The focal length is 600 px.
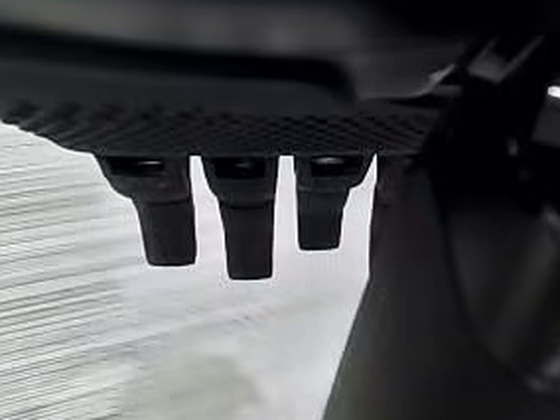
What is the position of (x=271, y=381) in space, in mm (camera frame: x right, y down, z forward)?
(-8, 171, 594)

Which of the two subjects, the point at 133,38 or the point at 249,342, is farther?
the point at 249,342

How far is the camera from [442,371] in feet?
0.254

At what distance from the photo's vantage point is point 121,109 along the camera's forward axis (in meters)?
0.079

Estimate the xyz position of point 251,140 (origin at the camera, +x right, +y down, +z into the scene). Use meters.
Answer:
(-0.004, -0.010, 0.088)

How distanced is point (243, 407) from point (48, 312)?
0.211m

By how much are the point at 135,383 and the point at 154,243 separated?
45.9 centimetres

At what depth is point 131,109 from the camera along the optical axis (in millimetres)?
78

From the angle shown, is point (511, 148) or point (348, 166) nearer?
point (511, 148)

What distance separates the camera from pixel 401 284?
0.085 metres

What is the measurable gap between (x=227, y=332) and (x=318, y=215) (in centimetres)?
48.4

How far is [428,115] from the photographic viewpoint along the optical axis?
0.272 ft

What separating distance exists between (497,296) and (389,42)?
0.032 meters

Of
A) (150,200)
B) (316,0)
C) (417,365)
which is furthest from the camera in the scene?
(150,200)

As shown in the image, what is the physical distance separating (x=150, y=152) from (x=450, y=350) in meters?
0.055

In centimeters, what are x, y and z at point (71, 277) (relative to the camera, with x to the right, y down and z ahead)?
(-20.7, 6.8, 61.7)

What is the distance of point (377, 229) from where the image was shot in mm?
103

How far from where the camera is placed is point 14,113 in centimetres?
8.0

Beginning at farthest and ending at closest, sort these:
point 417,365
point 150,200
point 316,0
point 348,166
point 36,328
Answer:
1. point 36,328
2. point 150,200
3. point 348,166
4. point 417,365
5. point 316,0

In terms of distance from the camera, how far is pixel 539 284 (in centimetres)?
6.6

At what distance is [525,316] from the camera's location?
67mm

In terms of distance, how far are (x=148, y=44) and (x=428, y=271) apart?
45 mm
